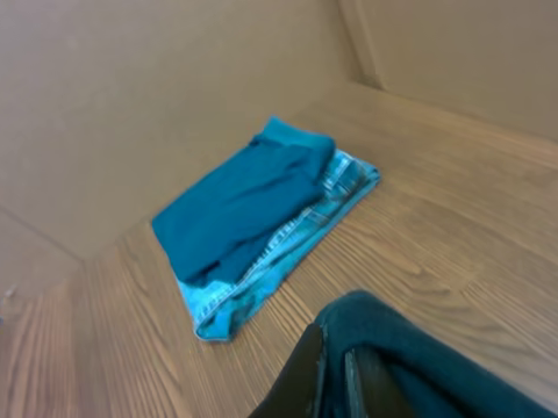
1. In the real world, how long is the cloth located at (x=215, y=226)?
26.4cm
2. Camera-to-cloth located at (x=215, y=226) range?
48.7cm
